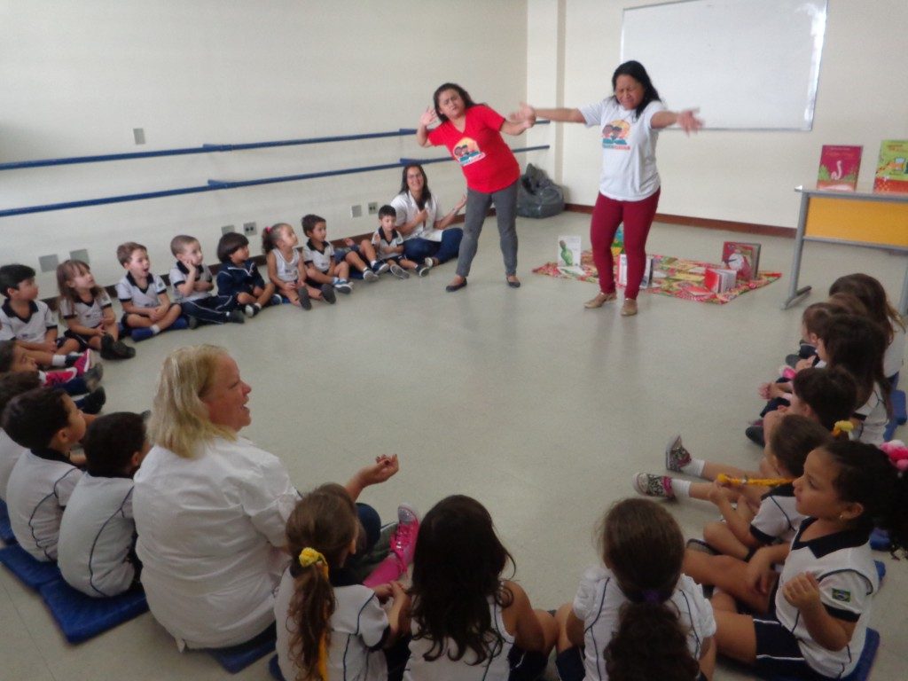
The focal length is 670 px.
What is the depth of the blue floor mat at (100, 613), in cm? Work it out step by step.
Edge pixels: (45, 606), (147, 606)
Physical span ≈ 28.5 cm
Span in the image = 147 - 45 = 102 px
Distance from the camera = focal length · physical span / span in the image = 670 · 28.5 / 102 = 187.2 cm
